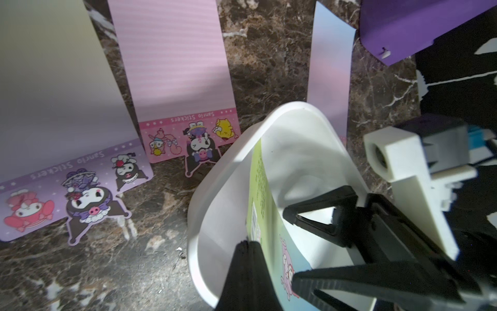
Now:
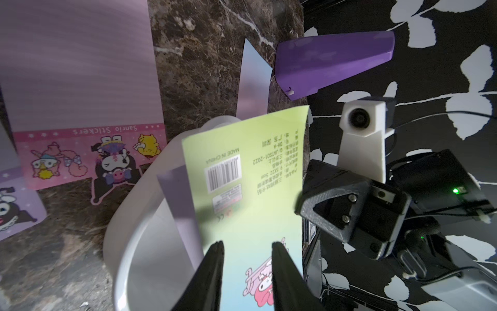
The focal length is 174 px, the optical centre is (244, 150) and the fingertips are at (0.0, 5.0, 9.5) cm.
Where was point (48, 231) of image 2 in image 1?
[155, 187]
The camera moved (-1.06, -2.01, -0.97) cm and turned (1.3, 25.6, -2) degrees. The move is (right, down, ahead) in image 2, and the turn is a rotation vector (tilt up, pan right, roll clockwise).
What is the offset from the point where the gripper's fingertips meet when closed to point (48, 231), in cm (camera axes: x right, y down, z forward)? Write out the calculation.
Same point in image 1: (155, 187)
Lens distortion: small
Without the rotation = (155, 187) rotated by (-1.3, -25.6, 2) degrees = (12, 203)
Disparity in x = 12 − 48 = -36 px
Pixels from centre = 12 − 244 = -232 px
Depth = (focal length × move right − pixels from centre × move ahead) ÷ disparity = (174 × (-1.06) − (-232) × (-0.97)) ÷ (-36) = (-184.44 − 225.04) ÷ (-36) = -409.48 ÷ (-36) = 11.4 cm
Right of the camera ≈ -12.8 cm
Down from the camera ≈ 5.0 cm
Offset = (right, down, depth) − fingertips = (-12.8, 5.0, 11.4) − (0.0, 5.0, 9.5) = (-12.8, 0.0, 1.9) cm
Between the fingers? no
